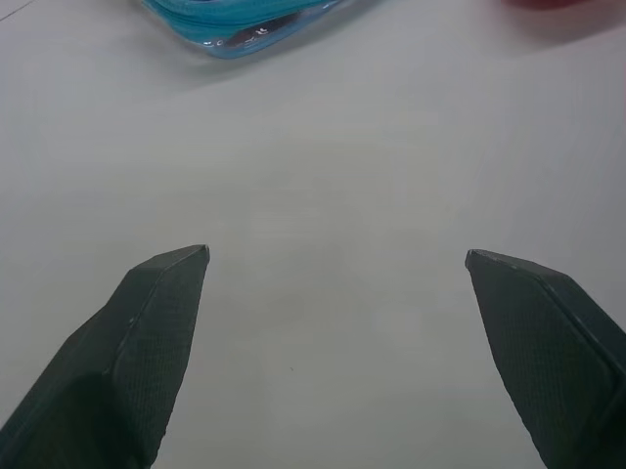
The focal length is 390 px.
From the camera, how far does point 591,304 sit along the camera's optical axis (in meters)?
0.066

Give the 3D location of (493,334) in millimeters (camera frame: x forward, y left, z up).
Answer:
(87, -41, -22)

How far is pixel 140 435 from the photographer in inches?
2.45

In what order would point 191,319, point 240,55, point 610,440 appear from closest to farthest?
point 610,440
point 191,319
point 240,55

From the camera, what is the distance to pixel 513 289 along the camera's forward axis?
0.259 ft

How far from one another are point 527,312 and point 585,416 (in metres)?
0.019

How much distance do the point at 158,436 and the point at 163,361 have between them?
0.014m

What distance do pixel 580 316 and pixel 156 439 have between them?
0.077 m

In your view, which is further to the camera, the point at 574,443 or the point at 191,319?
the point at 191,319

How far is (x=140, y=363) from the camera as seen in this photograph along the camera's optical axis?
0.204 ft

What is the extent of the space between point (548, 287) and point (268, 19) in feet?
0.643

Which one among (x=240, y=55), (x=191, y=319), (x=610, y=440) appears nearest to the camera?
(x=610, y=440)

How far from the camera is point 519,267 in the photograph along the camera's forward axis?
79mm

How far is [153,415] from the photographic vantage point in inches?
2.63

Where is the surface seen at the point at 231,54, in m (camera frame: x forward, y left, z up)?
(0.211, 0.045, 0.101)

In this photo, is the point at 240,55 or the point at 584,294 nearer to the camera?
the point at 584,294

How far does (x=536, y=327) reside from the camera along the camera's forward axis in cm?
7.1

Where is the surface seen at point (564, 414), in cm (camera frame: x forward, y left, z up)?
(6.4, -4.2, -3.0)

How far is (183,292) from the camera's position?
82mm

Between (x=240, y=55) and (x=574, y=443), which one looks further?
(x=240, y=55)

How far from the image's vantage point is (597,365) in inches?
2.28

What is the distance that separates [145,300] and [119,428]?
20 mm
